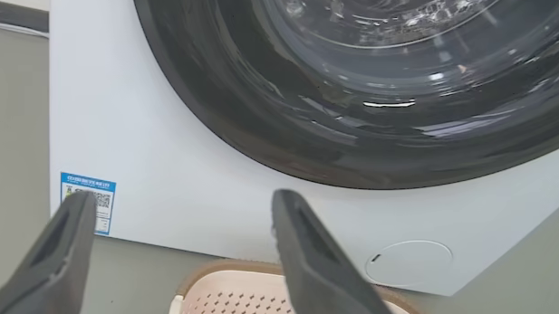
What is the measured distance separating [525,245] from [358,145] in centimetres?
56.7

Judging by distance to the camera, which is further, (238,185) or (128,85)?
(238,185)

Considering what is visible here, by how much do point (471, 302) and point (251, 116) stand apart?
520 millimetres

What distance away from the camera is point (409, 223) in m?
0.594

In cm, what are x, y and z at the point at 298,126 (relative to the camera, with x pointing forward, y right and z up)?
(44.6, 1.7, 3.1)

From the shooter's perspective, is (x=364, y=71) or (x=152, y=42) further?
(x=364, y=71)

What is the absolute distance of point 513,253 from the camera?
85.7 centimetres

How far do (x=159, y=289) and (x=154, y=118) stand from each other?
255 mm

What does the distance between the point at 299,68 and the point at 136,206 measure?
0.272 meters

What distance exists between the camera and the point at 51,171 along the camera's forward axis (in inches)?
19.25

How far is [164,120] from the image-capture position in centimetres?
44.8

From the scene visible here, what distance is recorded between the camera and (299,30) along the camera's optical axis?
41.5cm

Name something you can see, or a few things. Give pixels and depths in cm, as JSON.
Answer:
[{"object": "basket", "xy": [228, 297], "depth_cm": 49.5}]

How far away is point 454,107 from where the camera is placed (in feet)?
1.533

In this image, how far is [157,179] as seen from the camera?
508 mm

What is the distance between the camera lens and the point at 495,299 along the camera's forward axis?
0.769 meters

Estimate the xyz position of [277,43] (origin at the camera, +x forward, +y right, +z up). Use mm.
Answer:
(406, -3, 104)

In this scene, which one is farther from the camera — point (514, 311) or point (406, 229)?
point (514, 311)
